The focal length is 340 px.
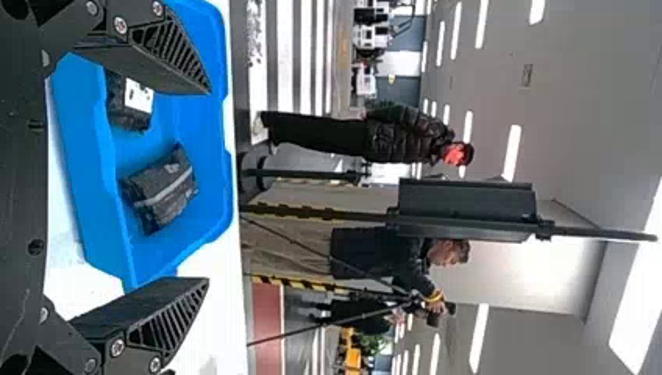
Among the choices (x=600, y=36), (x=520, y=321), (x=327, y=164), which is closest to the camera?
(x=600, y=36)

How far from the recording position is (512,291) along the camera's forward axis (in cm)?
265.2

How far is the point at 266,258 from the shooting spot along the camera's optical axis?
242.5 cm

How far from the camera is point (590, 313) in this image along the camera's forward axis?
2.54 meters

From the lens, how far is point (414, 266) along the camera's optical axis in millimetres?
2084

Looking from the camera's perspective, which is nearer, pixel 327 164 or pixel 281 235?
pixel 281 235

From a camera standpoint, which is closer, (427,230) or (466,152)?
(427,230)

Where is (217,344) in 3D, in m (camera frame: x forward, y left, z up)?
(0.695, 0.235, -0.328)

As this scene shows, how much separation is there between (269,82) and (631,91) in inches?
111.12

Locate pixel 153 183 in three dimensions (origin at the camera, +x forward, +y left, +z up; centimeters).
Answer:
(40.6, 21.5, 0.3)

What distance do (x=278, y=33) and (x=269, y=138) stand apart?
3.426 ft

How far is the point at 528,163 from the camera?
3.87 m

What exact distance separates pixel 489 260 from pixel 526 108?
7.748ft

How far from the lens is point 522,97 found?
4206mm

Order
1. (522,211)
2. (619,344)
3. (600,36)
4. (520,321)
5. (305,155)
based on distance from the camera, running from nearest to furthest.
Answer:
(522,211) < (619,344) < (600,36) < (520,321) < (305,155)

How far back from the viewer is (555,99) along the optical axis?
134.31 inches

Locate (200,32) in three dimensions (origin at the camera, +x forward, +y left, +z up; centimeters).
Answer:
(46.7, 18.2, 21.5)

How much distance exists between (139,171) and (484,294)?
2868 mm

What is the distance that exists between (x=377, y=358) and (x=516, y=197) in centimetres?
971.1

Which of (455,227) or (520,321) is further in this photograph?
(520,321)

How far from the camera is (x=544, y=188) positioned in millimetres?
3471

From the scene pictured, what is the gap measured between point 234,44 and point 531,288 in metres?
2.89

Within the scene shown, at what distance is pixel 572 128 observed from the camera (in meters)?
3.05
